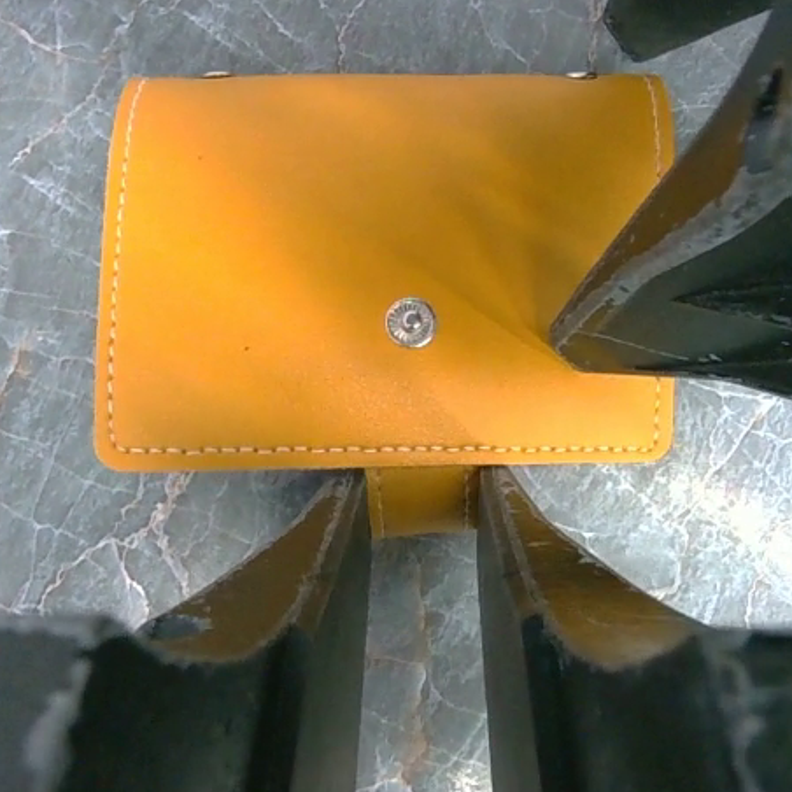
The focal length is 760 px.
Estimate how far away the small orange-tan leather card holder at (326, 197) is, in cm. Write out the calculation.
Actual span ~ 7.3 cm
Edges: (383, 76), (383, 466)
Span in the image = 466 - 76 = 390 px
Distance from the camera = focal length * actual span / span in the image = 760 * 7.3 / 390 = 14.2 cm
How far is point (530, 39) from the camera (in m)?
0.164
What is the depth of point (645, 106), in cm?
14.5
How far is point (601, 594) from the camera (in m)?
0.084
